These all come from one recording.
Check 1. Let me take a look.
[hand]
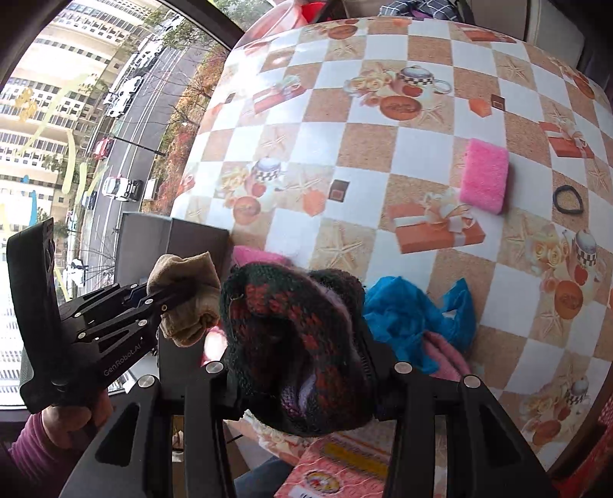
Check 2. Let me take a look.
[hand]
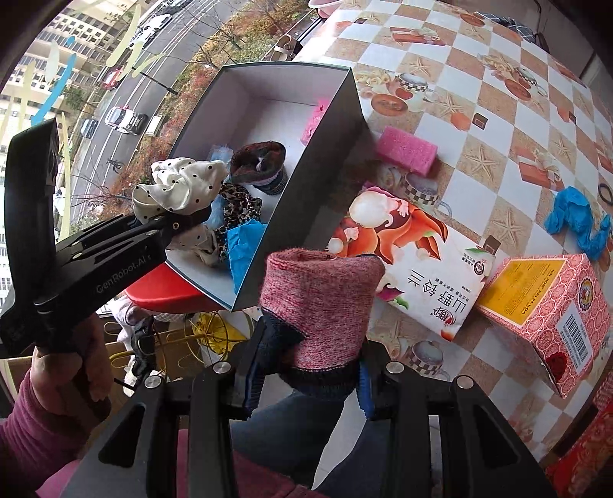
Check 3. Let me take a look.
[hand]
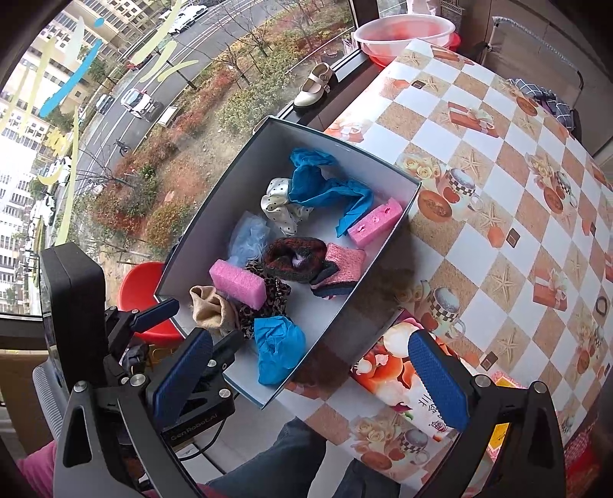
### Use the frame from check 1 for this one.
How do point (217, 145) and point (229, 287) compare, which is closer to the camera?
point (229, 287)

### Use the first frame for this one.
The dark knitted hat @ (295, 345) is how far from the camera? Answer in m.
around 0.071 meters

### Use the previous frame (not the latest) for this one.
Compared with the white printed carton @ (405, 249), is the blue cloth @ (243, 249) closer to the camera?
nope

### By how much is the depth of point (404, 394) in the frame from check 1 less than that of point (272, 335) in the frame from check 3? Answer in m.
0.203 meters

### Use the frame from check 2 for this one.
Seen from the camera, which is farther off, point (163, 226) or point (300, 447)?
point (300, 447)

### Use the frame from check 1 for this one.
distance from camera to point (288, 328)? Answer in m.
around 0.069 meters

